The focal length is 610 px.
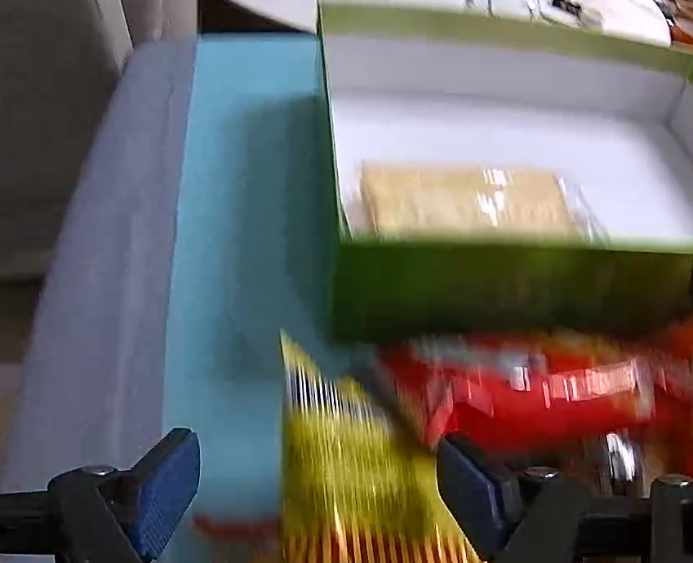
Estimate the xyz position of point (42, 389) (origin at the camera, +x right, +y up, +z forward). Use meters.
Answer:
(-0.127, -0.045, 0.232)

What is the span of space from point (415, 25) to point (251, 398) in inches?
9.81

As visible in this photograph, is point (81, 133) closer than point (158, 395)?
No

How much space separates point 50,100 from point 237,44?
18.6cm

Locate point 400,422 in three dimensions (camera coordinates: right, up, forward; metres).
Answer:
(0.017, -0.043, 0.185)

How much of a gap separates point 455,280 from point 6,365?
76.9cm

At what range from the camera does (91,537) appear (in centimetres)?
7.2

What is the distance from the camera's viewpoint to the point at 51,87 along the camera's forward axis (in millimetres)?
461

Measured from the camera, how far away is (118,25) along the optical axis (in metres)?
0.469

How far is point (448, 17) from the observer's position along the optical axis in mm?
352

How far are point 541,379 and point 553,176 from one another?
0.161 meters

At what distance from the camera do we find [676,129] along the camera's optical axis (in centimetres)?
40.6

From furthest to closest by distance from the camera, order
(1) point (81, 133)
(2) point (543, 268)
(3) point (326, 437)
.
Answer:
(1) point (81, 133)
(2) point (543, 268)
(3) point (326, 437)

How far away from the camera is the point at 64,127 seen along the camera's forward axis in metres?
0.529

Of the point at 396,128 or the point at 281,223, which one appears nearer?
the point at 281,223

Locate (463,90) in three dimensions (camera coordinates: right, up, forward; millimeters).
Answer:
(79, 129, 395)

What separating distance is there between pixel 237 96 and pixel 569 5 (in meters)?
0.619

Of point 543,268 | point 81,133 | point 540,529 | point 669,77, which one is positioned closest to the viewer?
point 540,529

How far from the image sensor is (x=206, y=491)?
21.4 cm

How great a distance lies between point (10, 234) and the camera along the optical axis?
2.331ft

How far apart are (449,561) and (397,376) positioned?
65mm

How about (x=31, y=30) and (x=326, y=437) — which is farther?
(x=31, y=30)

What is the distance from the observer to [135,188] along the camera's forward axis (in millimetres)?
317
